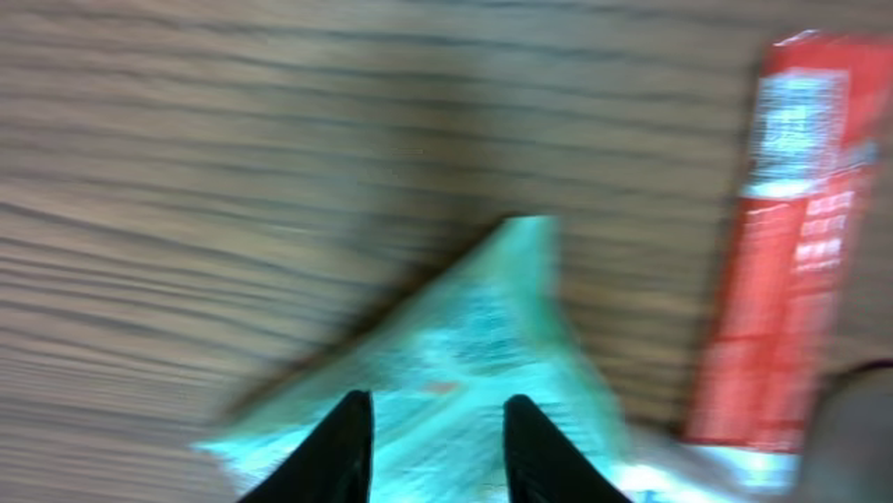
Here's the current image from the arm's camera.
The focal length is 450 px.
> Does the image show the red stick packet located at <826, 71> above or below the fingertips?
In the image, the red stick packet located at <826, 71> is above the fingertips.
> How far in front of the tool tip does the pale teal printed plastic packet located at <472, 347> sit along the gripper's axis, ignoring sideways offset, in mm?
About 39mm.
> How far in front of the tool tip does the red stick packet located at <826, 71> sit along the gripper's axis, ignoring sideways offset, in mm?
About 60mm.
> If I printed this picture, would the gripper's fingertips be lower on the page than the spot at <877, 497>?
No.
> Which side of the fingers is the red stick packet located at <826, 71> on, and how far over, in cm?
Should be 10.5cm to the right.
